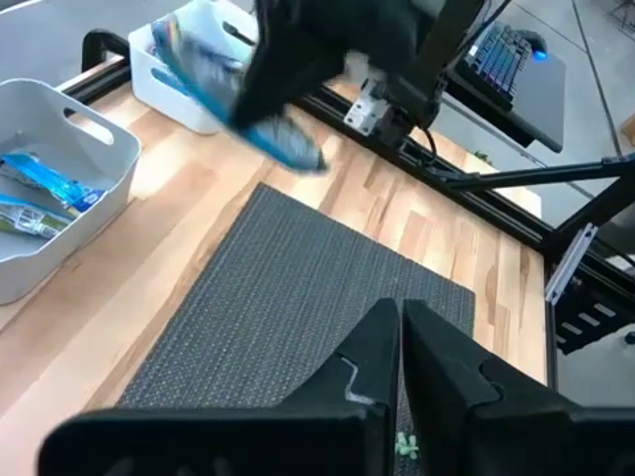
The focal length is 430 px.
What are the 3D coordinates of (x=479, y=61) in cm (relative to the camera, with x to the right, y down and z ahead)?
(36.3, -39.6, 92.7)

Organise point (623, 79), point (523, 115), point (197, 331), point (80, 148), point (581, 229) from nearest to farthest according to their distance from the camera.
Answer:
1. point (197, 331)
2. point (80, 148)
3. point (581, 229)
4. point (523, 115)
5. point (623, 79)

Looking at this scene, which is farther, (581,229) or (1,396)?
(581,229)

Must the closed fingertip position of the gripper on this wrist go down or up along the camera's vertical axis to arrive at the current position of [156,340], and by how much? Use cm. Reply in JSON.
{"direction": "down", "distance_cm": 7.9}

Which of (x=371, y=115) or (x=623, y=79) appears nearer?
(x=371, y=115)

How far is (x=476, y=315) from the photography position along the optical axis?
60.5cm

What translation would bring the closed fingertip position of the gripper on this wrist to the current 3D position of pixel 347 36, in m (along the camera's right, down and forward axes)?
(-0.007, -0.115, 0.094)

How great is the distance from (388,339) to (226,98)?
219 millimetres

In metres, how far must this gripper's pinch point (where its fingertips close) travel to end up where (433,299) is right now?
0.51

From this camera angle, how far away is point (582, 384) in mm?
1822

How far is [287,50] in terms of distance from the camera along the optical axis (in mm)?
240

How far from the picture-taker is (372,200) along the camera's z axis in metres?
0.67

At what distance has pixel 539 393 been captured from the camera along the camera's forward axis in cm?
5.8

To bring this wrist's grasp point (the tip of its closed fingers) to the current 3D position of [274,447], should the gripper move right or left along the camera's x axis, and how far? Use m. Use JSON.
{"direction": "left", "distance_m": 0.025}

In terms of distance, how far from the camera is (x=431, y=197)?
0.73 meters

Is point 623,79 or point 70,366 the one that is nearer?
point 70,366

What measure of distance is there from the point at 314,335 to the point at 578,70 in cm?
486.7

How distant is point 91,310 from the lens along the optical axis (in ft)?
1.40

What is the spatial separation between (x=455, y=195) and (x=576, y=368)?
163.2cm

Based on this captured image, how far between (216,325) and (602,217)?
24.72 inches

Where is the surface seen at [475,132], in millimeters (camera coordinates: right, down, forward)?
(916, -609, 2400)

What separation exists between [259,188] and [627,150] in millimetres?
3888

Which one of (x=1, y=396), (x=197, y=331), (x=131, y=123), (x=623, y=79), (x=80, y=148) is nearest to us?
(x=1, y=396)

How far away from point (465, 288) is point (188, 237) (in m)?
0.40

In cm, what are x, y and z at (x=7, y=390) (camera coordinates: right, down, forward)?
(-24.8, 12.3, 36.7)

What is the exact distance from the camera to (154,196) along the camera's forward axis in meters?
0.53

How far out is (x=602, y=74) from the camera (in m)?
4.11
